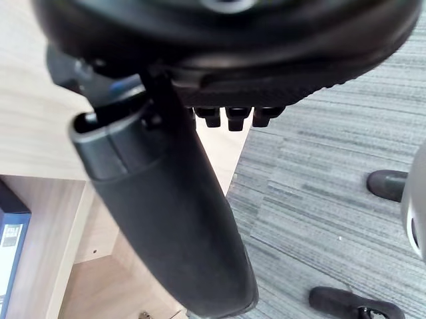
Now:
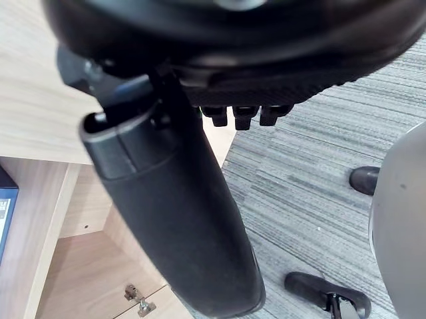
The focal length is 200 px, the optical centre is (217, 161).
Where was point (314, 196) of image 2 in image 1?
[331, 204]
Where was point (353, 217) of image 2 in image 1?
[374, 223]
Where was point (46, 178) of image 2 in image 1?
[60, 200]
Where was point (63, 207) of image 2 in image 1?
[79, 229]
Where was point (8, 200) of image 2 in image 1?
[20, 225]
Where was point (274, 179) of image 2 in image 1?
[287, 188]
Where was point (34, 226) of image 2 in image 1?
[47, 252]
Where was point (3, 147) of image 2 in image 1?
[22, 167]
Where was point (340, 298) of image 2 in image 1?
[372, 312]
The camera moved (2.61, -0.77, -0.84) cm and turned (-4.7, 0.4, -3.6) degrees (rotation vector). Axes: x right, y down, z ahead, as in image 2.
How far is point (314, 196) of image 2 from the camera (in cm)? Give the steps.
Same point in image 1: (331, 204)
Lens distortion: small
With the camera's turn undone = (331, 204) rotated by (4.7, -0.4, 3.6) degrees = (325, 194)
Disparity in x = 325 - 314 = 11 px
Pixels from centre = 325 - 217 = 108 px
Depth = (focal length · move right - pixels from centre · move ahead) / disparity = (200 · 2.61 - 108 · (-0.84)) / 11 = (522 - (-90.72)) / 11 = 612.72 / 11 = 55.7 cm
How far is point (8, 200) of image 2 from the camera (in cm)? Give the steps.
Same point in image 1: (20, 225)
Lens distortion: small
With the camera's turn undone = (20, 225) rotated by (4.7, -0.4, 3.6) degrees = (18, 195)
Disparity in x = 18 - 8 = 10 px
Pixels from centre = 18 - 217 = -199 px
Depth = (focal length · move right - pixels from centre · move ahead) / disparity = (200 · 2.61 - (-199) · (-0.84)) / 10 = (522 - 167.16) / 10 = 354.84 / 10 = 35.5 cm
